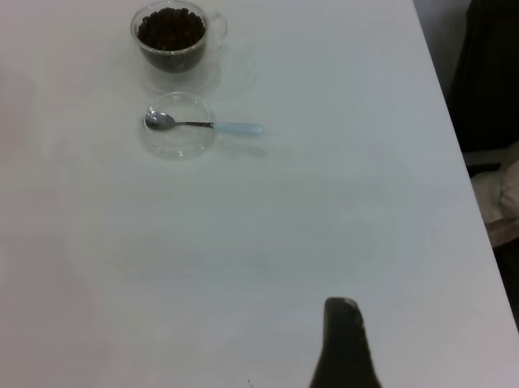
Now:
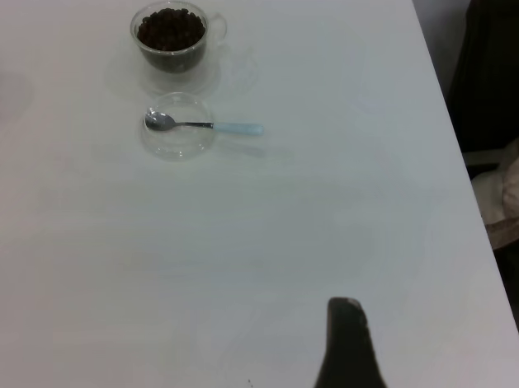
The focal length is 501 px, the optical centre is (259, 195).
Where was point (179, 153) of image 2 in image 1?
[179, 153]
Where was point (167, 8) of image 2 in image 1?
[167, 8]
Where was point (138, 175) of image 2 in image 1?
[138, 174]
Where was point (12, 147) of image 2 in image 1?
[12, 147]
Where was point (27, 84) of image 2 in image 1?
[27, 83]
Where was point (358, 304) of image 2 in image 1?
[355, 304]
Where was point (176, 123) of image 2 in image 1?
[176, 123]
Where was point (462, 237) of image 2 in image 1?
[462, 238]
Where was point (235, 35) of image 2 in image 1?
[235, 35]
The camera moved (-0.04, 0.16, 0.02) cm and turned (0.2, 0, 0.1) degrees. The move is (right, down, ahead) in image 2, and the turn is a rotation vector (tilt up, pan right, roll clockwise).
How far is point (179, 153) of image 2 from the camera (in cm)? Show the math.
Same point in image 1: (179, 153)
Lens distortion: small
With the camera's turn undone = (179, 153) rotated by (-0.2, 0, -0.1) degrees = (179, 155)
Shift in y = 155 - 153 = 2 px, too small to triangulate
Depth ≈ 55.6 cm
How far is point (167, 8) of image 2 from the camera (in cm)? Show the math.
Same point in image 1: (167, 8)
Lens distortion: small
With the camera's turn undone = (167, 8) rotated by (-0.2, 0, -0.1) degrees = (167, 10)
Shift in y = 10 - 8 = 2 px, too small to triangulate
Depth ≈ 57.9 cm
